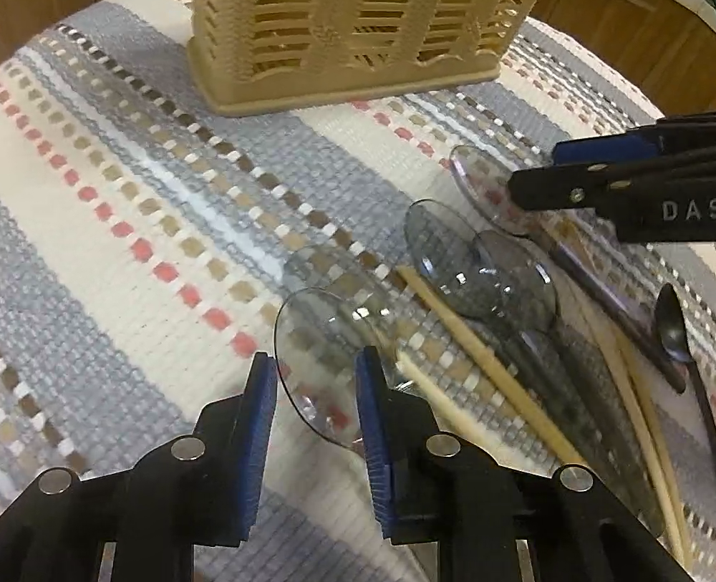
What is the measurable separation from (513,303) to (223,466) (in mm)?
137

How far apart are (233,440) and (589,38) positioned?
808 mm

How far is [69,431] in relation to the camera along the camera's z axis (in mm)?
114

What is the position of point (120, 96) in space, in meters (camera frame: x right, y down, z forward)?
(-0.111, -0.091, 0.171)

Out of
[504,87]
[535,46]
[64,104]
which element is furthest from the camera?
[535,46]

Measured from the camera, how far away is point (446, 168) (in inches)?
7.78

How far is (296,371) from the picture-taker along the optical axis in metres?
0.143

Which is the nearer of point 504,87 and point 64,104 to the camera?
point 64,104

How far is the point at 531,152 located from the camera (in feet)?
0.723

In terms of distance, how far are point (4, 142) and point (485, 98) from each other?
0.842 ft

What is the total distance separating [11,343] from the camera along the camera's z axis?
0.117 metres

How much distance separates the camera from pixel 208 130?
175mm

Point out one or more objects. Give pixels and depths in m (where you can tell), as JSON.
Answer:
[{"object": "striped tablecloth", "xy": [89, 240], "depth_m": 0.141}, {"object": "clear plastic spoon", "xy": [326, 348]}]

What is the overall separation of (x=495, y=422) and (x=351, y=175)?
0.115 m

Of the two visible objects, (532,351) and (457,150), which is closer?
(532,351)

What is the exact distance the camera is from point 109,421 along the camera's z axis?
0.391 ft

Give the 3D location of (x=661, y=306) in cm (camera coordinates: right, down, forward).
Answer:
(15.0, 1.1, 18.0)

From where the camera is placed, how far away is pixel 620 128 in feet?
0.866
